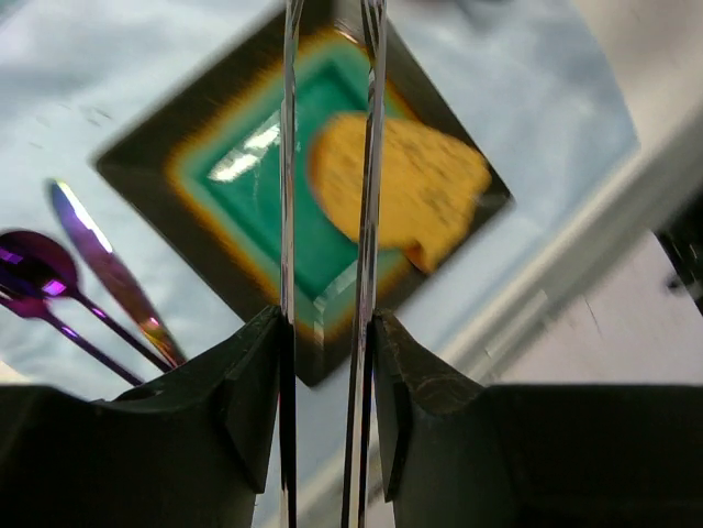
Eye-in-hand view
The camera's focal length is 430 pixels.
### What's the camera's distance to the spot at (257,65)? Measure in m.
0.276 metres

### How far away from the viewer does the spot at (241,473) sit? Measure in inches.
3.6 inches

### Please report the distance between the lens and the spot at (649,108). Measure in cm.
37.1 centimetres

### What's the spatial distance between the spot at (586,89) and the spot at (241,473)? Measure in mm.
390 millimetres

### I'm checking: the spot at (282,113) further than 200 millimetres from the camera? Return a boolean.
True

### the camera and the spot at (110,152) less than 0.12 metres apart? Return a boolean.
False

